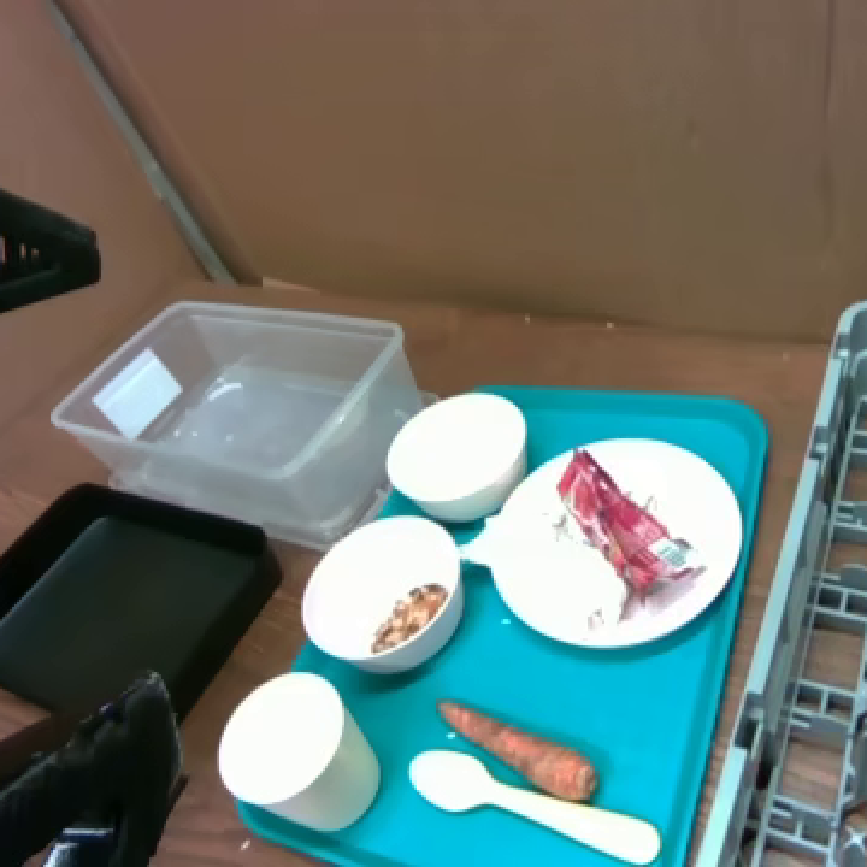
Poking the white cup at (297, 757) so it moves toward the image's vertical centre line: left or right side?
A. left
B. right
A

Which side edge of the frame is the white cup closest to: left or right?
A. right
B. left
B

